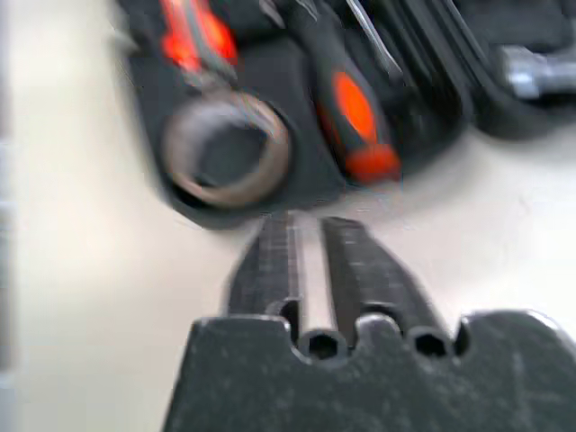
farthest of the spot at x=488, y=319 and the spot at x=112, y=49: The spot at x=112, y=49.
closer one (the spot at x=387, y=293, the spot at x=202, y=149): The spot at x=387, y=293.
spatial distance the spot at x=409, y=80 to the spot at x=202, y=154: 4.2 inches.
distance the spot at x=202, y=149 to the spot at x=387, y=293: 4.5 inches.
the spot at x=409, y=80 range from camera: 6.8 inches.
